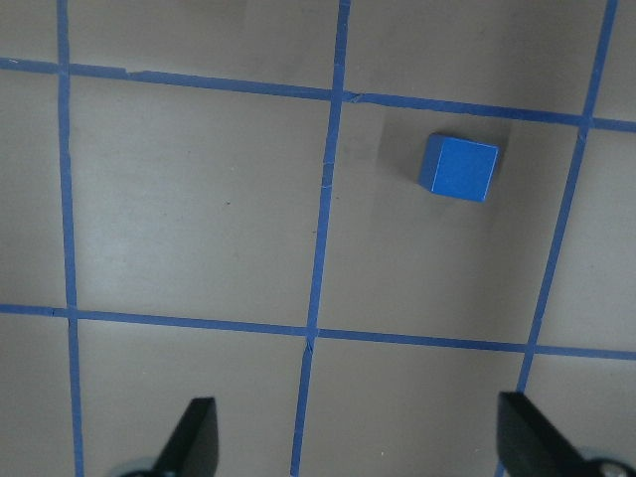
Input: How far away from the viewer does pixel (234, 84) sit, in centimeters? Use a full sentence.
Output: The camera sees pixel (234, 84) at a depth of 41.9 centimeters.
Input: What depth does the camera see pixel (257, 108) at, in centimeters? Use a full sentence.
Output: Measured from the camera, pixel (257, 108) is 42.5 centimeters away.
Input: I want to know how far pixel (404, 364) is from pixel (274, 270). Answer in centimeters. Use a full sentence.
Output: The direct distance between pixel (404, 364) and pixel (274, 270) works out to 17.5 centimeters.
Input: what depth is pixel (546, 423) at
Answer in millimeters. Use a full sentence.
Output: In camera coordinates, pixel (546, 423) has a depth of 123 millimeters.
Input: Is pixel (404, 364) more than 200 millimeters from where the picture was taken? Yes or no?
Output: yes
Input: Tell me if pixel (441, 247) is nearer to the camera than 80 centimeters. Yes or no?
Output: yes
